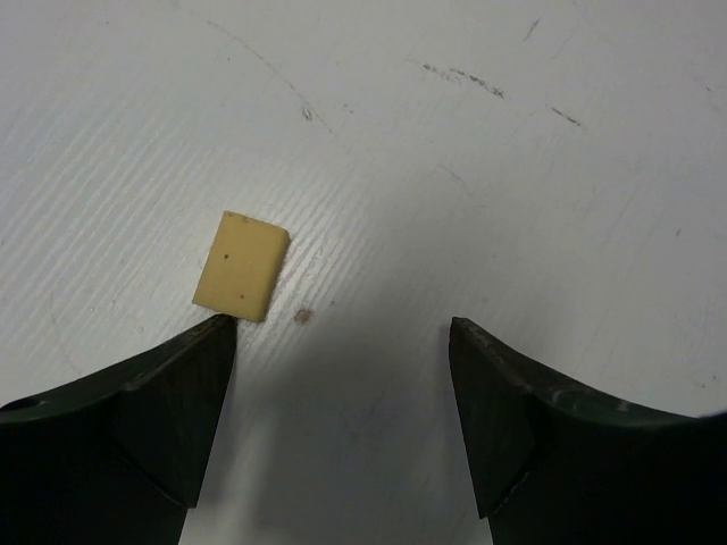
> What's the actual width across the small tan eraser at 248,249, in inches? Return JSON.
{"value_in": 0.9}
